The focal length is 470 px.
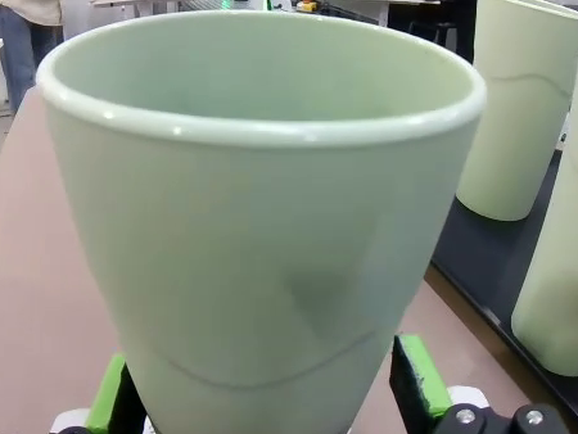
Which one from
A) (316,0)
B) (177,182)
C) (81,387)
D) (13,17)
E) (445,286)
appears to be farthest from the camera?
(316,0)

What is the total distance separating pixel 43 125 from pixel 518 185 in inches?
17.86

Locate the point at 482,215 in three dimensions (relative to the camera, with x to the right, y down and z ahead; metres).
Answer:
(0.144, -0.001, 0.328)

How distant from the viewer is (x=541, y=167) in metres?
0.298

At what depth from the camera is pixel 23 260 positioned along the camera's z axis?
0.265 meters

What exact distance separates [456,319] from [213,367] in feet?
0.661

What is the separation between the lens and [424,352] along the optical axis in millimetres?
128

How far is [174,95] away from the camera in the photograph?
0.347ft

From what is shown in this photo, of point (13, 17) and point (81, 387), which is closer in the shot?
point (81, 387)

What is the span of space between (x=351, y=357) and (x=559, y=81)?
0.860 ft

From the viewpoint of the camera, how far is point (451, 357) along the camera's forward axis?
221 millimetres

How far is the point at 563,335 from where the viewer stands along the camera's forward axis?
0.194 meters

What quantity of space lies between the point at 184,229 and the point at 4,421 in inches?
7.39

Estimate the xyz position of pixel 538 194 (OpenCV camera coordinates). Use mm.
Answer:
(214, -17, 360)

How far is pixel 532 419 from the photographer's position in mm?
89

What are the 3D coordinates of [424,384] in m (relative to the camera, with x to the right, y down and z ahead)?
(0.035, 0.043, 0.112)

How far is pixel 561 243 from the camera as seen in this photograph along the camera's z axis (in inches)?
7.28

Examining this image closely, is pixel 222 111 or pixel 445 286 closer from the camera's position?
pixel 222 111

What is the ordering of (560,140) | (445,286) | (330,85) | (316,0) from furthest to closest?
(316,0)
(560,140)
(445,286)
(330,85)

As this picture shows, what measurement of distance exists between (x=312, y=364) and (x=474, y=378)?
0.555 ft

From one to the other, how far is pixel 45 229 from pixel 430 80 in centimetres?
28.6

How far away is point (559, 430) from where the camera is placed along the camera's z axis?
0.083 metres

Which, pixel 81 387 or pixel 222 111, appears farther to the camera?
pixel 81 387
